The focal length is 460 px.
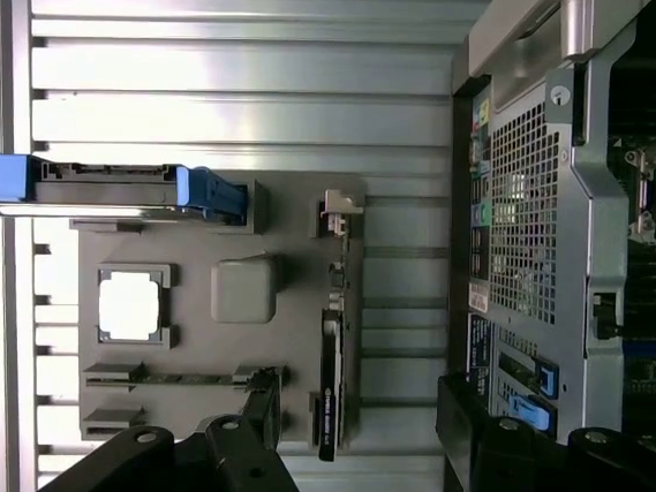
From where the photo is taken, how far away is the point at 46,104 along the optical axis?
35.1cm

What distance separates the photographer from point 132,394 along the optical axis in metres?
0.346

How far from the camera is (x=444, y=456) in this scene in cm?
35.5

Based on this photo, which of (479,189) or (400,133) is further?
(400,133)

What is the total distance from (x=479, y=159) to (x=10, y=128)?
0.354m

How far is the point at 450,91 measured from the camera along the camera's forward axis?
1.137 ft

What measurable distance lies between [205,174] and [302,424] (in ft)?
0.748

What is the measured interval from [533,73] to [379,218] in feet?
0.470

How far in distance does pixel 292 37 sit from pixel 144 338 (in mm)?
252

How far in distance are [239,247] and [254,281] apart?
0.473 ft

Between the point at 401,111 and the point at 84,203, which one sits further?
the point at 401,111

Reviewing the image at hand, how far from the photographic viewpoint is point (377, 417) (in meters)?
0.355

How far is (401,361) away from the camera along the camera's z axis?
354 millimetres

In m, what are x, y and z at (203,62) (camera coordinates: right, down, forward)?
(-0.095, -0.140, 0.349)

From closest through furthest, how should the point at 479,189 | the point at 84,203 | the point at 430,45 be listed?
the point at 84,203 < the point at 479,189 < the point at 430,45

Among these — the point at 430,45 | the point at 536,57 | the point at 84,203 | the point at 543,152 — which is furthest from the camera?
the point at 430,45

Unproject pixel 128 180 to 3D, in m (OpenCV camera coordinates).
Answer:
(-0.086, -0.028, 0.197)

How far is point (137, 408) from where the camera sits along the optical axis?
1.137ft

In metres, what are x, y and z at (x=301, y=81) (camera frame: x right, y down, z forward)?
(-0.020, -0.126, 0.348)

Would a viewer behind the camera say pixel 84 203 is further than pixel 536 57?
No

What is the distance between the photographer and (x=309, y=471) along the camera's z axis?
35.5 cm

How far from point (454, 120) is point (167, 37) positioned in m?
0.227

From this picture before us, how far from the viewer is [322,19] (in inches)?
13.64
